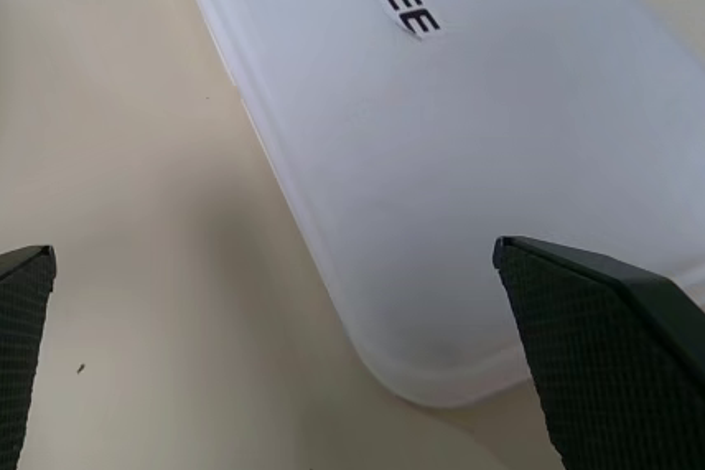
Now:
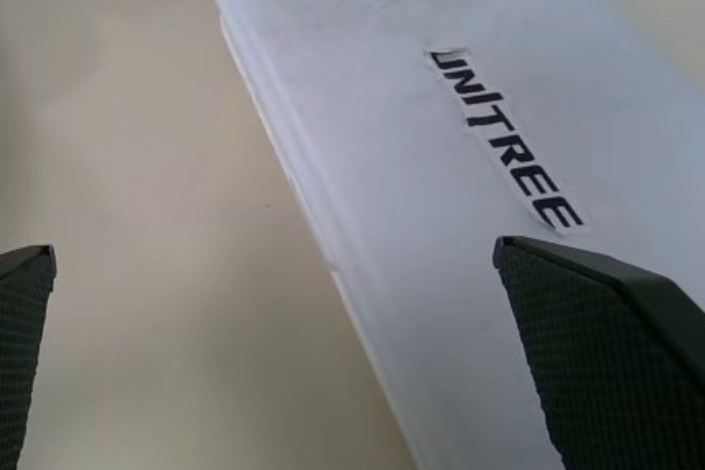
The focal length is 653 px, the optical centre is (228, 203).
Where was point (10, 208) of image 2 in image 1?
out of view
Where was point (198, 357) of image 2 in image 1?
[125, 189]
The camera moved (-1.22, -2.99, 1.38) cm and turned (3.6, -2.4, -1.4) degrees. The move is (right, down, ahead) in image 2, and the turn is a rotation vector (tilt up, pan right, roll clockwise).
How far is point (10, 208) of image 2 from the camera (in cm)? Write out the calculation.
In image 1: out of view, so can't triangulate
Depth: about 19.8 cm
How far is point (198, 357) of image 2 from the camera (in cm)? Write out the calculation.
In image 1: (125, 189)
Lens distortion: small
Corrected for the turn = (125, 189) rotated by (-3.6, 2.4, 1.4) degrees = (153, 228)
Disparity in y = 228 - 357 = -129 px
Pixels from centre = 228 - 203 = 25 px
Depth = (focal length * move down - pixels from centre * move ahead) / disparity = (653 * (-2.99) - 25 * 1.38) / (-129) = (-1952.47 - 34.5) / (-129) = -1986.97 / (-129) = 15.4 cm
